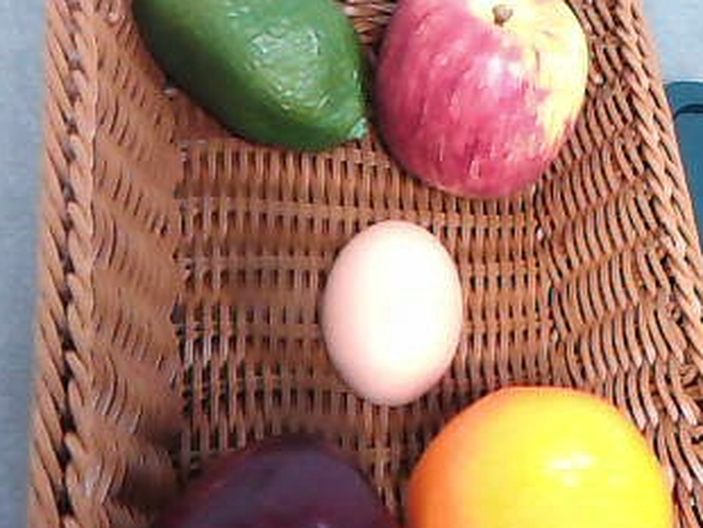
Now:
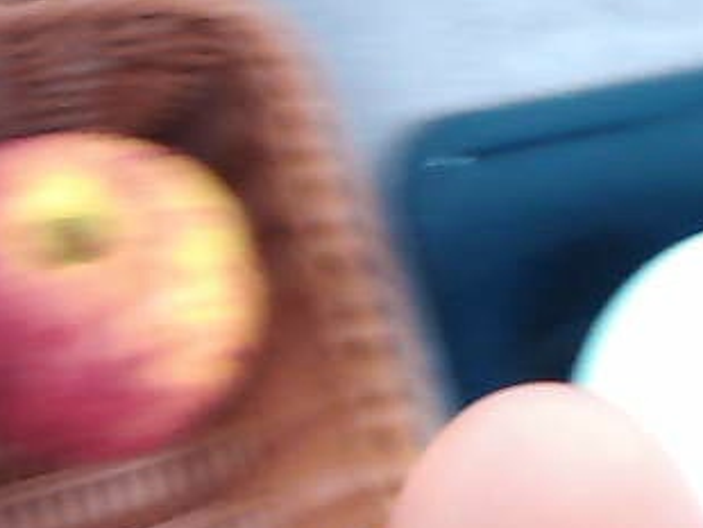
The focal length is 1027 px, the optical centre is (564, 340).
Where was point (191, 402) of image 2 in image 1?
[534, 150]
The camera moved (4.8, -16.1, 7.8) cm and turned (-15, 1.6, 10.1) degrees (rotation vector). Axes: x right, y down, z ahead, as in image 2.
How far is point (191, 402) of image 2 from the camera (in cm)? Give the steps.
Match in image 1: (534, 150)
Lens distortion: small
Without the rotation = (534, 150) rotated by (15, -1.6, -10.1) degrees = (440, -137)
Disparity in y = -137 - 402 = -539 px
Pixels from centre = -137 - 340 = -477 px
Depth = (focal length * move down - pixels from centre * move ahead) / disparity = (1027 * (-16.1) - (-477) * 7.8) / (-539) = (-16534.7 - (-3720.6)) / (-539) = -12814.1 / (-539) = 23.8 cm
